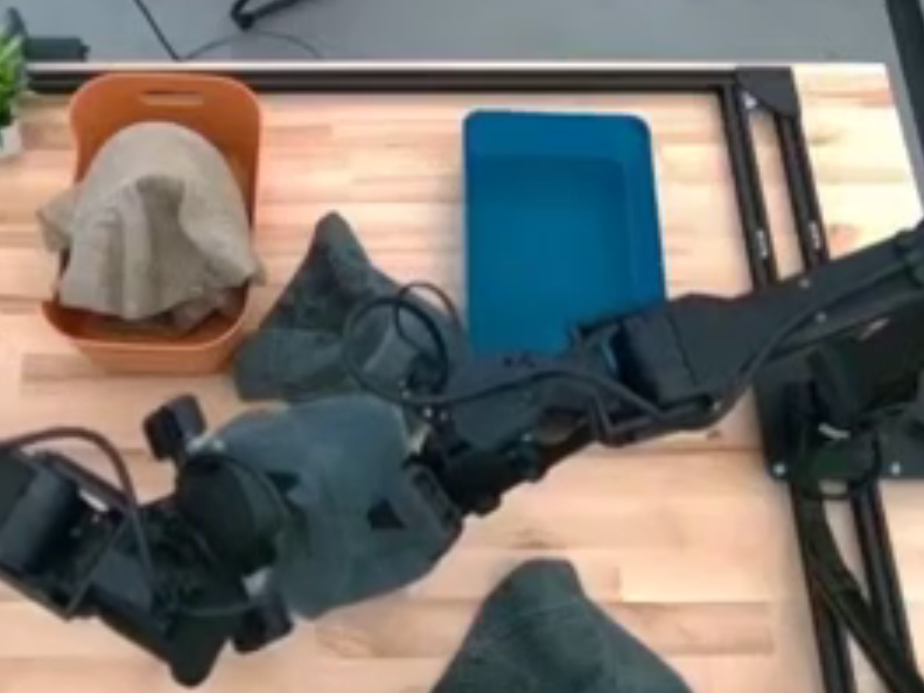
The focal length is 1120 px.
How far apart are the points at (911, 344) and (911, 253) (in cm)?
20.4
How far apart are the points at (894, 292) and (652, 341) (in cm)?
14.0
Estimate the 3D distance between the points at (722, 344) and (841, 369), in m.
0.277
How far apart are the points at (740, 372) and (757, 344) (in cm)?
2.1
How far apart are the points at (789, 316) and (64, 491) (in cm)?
45.1
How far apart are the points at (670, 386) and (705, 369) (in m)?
0.023
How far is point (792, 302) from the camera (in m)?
0.677
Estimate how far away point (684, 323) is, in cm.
69.3
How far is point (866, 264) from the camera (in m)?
0.667
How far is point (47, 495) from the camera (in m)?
0.666
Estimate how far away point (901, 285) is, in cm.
65.6
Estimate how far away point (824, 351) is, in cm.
91.6
